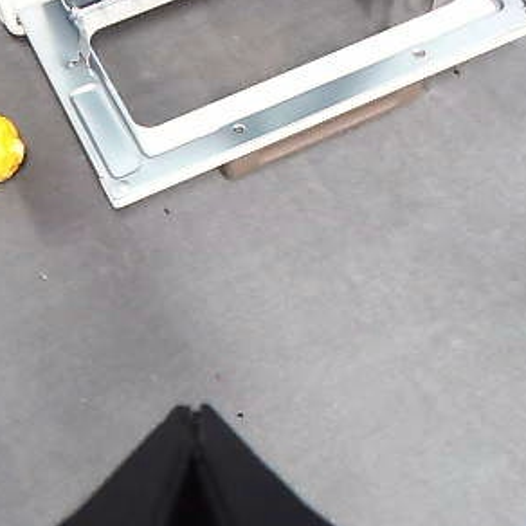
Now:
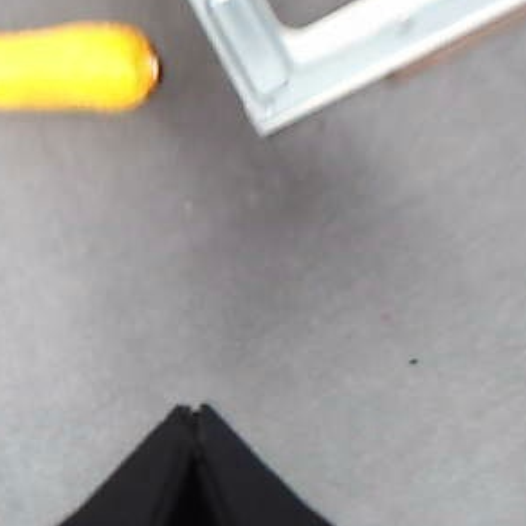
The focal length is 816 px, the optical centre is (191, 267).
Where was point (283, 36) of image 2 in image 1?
[135, 131]
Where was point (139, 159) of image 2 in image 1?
out of view
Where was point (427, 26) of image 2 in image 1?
[255, 131]
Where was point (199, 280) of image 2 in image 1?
[50, 341]
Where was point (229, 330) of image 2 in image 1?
[76, 387]
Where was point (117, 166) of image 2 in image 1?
out of view
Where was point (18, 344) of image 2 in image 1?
out of view
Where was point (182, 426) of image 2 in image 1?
on the gripper
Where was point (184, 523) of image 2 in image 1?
on the gripper
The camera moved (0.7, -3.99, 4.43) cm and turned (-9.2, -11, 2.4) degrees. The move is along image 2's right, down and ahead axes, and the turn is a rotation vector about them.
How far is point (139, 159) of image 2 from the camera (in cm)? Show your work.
Match in image 1: out of view, so can't triangulate
Depth ≈ 46.8 cm
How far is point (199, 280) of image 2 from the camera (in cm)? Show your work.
Match in image 1: (50, 341)
Lens distortion: small
Corrected for the turn = (50, 341) rotated by (9.2, 11, -2.4) degrees = (209, 212)
Shift in y = 212 - 280 = -68 px
Pixels from centre = 212 - 267 = -55 px
Depth = (focal length × move down - pixels from centre × move ahead) / shift = (816 × (-3.99) - (-55) × 4.43) / (-68) = (-3255.84 - (-243.65)) / (-68) = -3012.19 / (-68) = 44.3 cm
